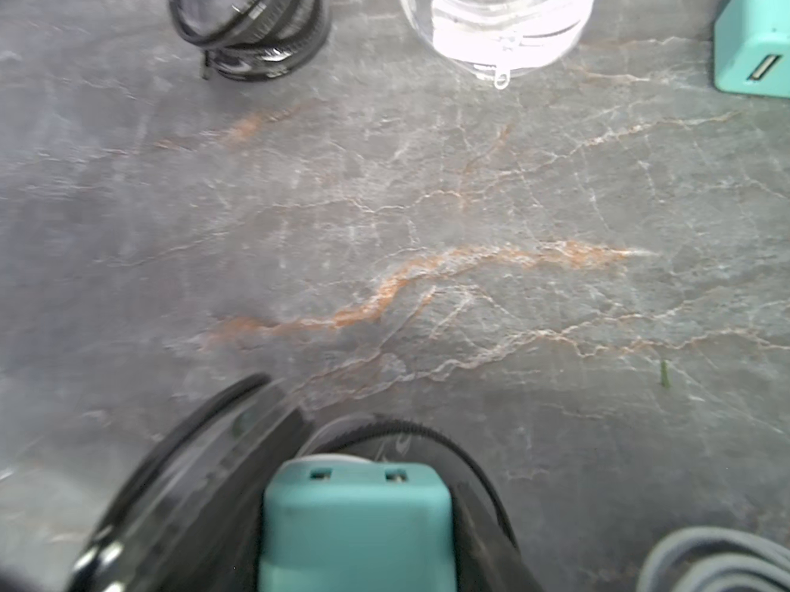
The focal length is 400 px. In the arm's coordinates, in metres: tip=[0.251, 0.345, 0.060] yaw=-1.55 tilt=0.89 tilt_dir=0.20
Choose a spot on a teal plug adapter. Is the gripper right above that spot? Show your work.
Teal plug adapter: at (355, 554)
Where the gripper would land: (354, 511)
Gap right in the picture ≈ 0.004 m
Gap up in the picture ≈ -0.005 m
Picture right, in the arm's axes = (cos(yaw), sin(yaw)) = (cos(-1.55), sin(-1.55)) = (0.021, -1.000)
Picture up, in the arm's axes = (-sin(yaw), cos(yaw)) = (1.000, 0.021)
Move = gap right · picture right + gap up · picture up = 0.004 · (0.021, -1.000) + (-0.005) · (1.000, 0.021) = (-0.005, -0.004) m
New position = tip + move = (0.251, 0.345) + (-0.005, -0.004) = (0.246, 0.341) m
Length of the move = √((-0.005)² + (-0.004)²) = 0.006 m
Lined up (within 0.02 m)? 0.006 < 0.02, so yes
